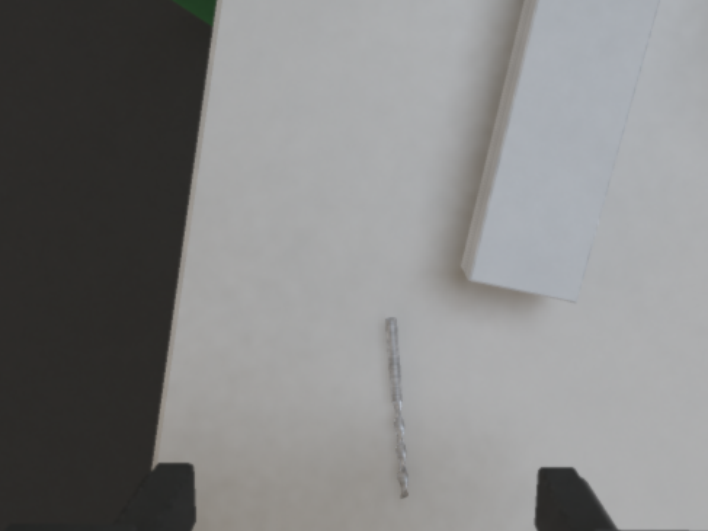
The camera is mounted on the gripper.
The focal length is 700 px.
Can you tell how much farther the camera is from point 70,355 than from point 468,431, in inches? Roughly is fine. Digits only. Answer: 30
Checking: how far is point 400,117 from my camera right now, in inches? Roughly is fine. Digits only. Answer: 8
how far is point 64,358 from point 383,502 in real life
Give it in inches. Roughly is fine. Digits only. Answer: 33
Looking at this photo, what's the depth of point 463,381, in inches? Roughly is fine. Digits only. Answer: 8
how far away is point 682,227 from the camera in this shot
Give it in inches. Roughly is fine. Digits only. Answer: 8
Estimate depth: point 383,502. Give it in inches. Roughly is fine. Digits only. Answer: 8
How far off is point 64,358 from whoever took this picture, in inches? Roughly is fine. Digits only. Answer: 38
